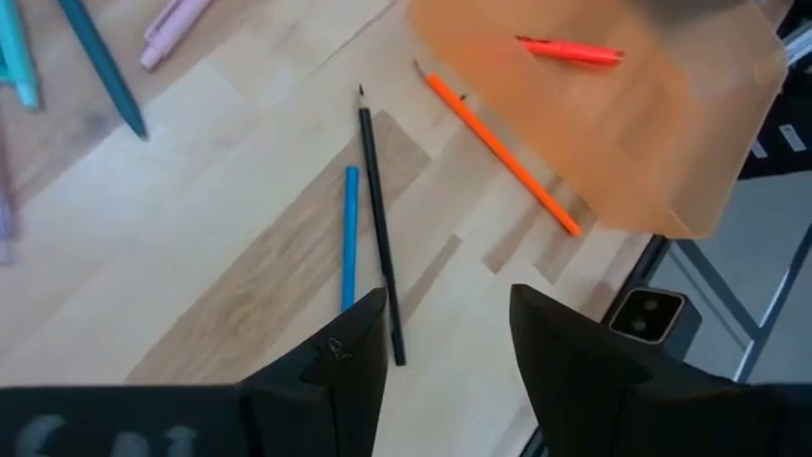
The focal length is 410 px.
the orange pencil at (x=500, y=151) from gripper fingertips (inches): 8
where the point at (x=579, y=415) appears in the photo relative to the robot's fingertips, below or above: below
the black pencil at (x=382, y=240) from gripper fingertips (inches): 6
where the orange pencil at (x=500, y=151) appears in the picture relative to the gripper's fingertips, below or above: above
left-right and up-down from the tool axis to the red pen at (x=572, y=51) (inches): right 4; up 3
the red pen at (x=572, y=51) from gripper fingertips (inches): 11
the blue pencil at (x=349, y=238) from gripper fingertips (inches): 6
